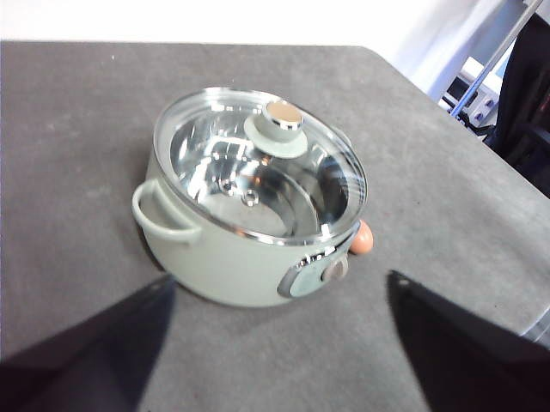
Could you estimate the x, y, z coordinates of the egg relative to the camera? I'd like them in centimetres, and the axes are x right, y down, z forward.
11.5, 5.0, 54.4
